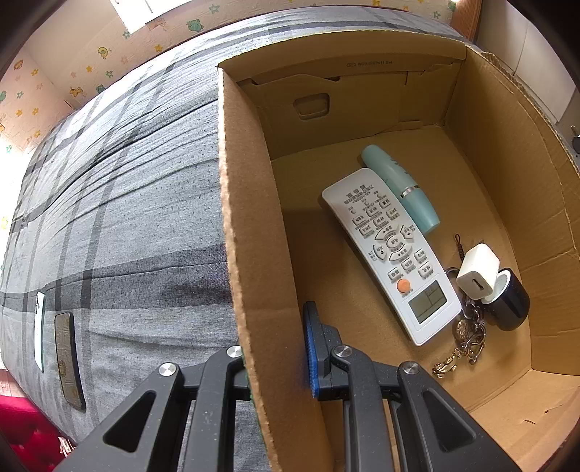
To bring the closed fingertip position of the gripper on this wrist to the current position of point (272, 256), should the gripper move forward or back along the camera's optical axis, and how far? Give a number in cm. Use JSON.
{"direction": "back", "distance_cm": 4.5}

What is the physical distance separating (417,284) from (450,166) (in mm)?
136

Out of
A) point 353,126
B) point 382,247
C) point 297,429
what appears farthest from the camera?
point 353,126

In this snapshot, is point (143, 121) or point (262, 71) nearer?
point (262, 71)

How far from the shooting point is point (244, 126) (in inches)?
4.07

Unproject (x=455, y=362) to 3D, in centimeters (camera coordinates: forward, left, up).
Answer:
(12.1, -13.3, -8.7)

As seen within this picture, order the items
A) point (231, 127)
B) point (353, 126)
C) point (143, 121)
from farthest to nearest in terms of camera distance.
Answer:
point (143, 121)
point (353, 126)
point (231, 127)

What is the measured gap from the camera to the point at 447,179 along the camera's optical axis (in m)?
0.164

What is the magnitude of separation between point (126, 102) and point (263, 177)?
0.631 meters

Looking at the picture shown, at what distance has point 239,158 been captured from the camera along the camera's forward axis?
0.282 feet

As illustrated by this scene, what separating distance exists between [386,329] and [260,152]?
0.471ft

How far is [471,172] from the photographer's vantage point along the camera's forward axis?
16.1 centimetres

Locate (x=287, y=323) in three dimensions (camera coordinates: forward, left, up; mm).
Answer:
(81, 0, -27)

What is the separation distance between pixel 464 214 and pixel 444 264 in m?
0.056

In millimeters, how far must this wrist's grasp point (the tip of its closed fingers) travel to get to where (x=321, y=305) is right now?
39

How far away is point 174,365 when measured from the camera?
6.8 cm

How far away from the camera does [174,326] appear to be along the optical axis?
0.564 ft

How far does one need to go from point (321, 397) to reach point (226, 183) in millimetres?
83

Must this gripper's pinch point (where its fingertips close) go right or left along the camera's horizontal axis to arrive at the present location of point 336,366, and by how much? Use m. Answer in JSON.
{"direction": "right", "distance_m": 0.019}

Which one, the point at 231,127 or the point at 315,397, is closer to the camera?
the point at 315,397

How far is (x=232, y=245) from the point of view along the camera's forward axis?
0.215ft

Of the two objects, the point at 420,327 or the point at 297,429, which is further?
the point at 420,327

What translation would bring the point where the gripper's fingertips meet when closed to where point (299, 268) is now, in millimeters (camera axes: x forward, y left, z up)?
(40, -10, 21)

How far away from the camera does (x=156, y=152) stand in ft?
0.878

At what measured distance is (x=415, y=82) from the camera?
13.2cm

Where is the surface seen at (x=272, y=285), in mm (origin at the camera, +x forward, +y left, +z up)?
(79, 5, -12)

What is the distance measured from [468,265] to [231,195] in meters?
0.161
